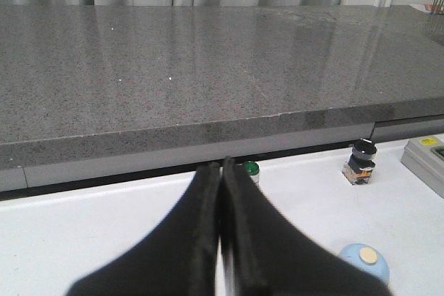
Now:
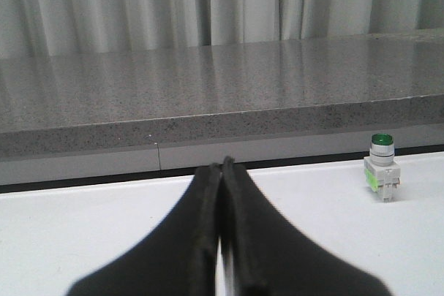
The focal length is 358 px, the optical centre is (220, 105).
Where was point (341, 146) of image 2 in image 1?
[217, 156]
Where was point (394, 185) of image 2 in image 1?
hidden
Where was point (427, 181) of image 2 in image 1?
[285, 192]
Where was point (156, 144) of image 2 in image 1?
[19, 167]
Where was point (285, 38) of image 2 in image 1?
[177, 3]
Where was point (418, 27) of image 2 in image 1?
[302, 1]
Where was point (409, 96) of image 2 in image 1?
[279, 113]
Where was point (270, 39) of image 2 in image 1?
[161, 3]
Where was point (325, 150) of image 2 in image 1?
[202, 160]
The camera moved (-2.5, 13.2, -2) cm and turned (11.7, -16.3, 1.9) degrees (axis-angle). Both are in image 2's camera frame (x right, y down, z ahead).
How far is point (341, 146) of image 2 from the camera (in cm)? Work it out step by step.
Match in image 1: (217, 156)
Lens distortion: small
With the camera's turn undone = (217, 156) rotated by (-11.7, 16.3, -1.9) degrees = (328, 237)
Disparity in y = 237 − 146 = 91 px
Pixels from centre = 237 − 105 = 132 px
Depth = (focal length × move down − pixels from centre × move ahead) / disparity = (358 × 13.2 − 132 × (-2)) / 91 = (4725.6 − (-264)) / 91 = 4989.6 / 91 = 54.8 cm
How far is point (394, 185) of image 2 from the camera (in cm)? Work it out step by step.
Match in image 1: hidden, so can't triangulate
Depth by eye ≈ 44.7 cm
